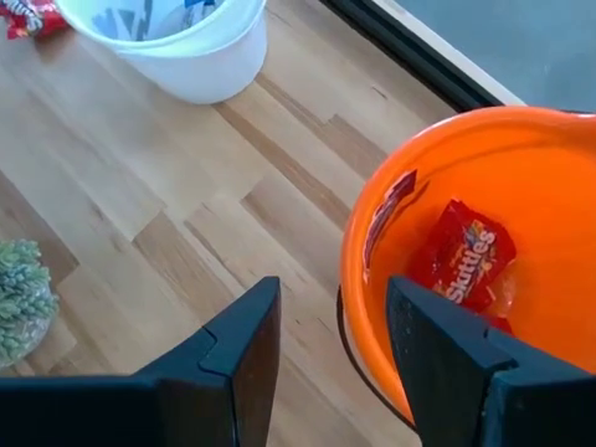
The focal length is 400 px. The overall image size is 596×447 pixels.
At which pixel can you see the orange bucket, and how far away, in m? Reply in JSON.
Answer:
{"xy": [522, 247], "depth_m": 0.291}

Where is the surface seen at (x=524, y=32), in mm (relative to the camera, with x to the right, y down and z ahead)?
(724, -608, 1263)

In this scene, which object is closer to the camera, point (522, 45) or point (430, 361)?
point (430, 361)

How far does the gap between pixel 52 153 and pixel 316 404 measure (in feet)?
1.057

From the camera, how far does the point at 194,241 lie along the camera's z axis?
1.125 ft

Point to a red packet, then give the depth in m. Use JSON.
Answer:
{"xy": [461, 263], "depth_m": 0.293}

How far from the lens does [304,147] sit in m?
0.348

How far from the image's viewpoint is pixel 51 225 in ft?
1.175

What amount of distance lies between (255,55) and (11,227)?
266mm

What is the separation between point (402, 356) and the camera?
0.300ft

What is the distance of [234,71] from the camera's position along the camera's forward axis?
31.9 centimetres

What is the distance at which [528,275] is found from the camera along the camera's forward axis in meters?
0.290

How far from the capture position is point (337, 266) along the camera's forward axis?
0.327m

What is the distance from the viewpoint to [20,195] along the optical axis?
0.366 m

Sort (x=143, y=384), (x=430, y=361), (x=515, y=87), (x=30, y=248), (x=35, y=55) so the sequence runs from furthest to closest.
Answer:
(x=515, y=87) > (x=35, y=55) > (x=30, y=248) > (x=430, y=361) > (x=143, y=384)

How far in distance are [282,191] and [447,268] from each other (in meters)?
0.146

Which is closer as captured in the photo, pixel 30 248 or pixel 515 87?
pixel 30 248

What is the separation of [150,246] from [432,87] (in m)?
0.278

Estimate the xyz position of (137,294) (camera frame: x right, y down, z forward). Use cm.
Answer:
(-13.6, 6.0, 33.9)
